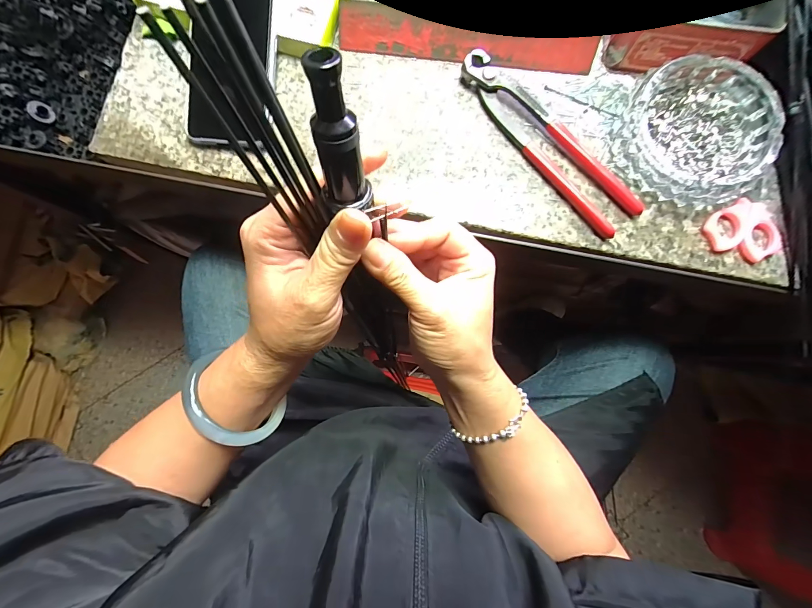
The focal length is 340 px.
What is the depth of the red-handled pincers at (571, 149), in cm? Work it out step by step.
Endpoints: (472, 49), (632, 217)
Actual span: about 20.4 cm
Span in the image = sqrt((632 - 472)^2 + (217 - 49)^2) = 232 px
Depth = focal length * actual span / span in the image = 340 * 20.4 / 232 = 29.9 cm
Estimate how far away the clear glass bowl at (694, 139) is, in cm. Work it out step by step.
Endpoints: (622, 127), (783, 127)
Actual span: about 13.5 cm
Span in the image = 783 - 622 = 161 px
Depth = focal length * actual span / span in the image = 340 * 13.5 / 161 = 28.5 cm
